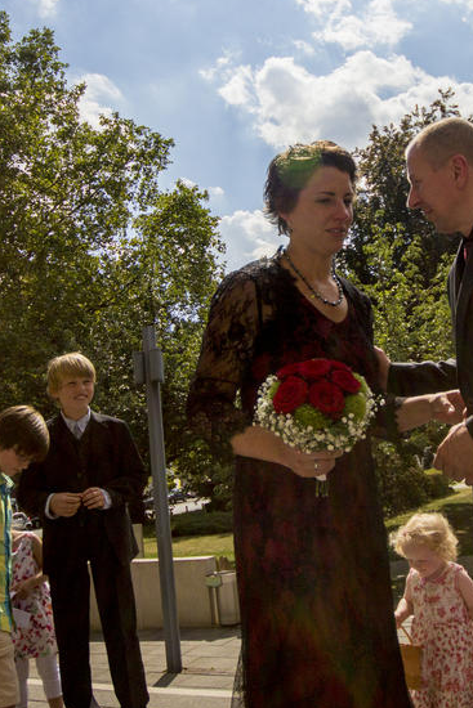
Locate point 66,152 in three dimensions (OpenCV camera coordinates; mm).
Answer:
(-4906, -5850, 21798)

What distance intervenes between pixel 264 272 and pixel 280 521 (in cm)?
93

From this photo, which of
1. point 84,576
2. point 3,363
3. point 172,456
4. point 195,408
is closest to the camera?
point 195,408

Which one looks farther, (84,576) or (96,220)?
(96,220)

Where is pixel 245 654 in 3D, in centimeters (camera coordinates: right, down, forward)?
(4, 107, 287)

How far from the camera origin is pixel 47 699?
21.5ft

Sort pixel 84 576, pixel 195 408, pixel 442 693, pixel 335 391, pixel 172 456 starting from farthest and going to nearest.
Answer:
pixel 172 456 → pixel 84 576 → pixel 442 693 → pixel 195 408 → pixel 335 391

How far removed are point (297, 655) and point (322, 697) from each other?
155mm

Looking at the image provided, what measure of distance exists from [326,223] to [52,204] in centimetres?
1969

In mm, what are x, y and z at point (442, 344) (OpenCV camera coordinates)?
(3974, -192, 14373)

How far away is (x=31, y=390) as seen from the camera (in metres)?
18.8

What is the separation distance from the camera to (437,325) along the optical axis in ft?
49.0

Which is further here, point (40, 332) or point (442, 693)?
point (40, 332)

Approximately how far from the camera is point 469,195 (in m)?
2.50

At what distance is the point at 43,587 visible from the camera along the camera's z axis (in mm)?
6547

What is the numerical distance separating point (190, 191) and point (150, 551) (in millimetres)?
14664

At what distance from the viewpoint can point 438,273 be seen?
19655mm

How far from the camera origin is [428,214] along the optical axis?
269cm

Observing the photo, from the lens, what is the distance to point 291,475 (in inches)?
110

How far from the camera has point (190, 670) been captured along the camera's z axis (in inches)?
300

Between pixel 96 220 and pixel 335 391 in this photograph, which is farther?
pixel 96 220

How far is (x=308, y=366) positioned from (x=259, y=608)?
2.99ft

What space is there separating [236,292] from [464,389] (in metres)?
0.93
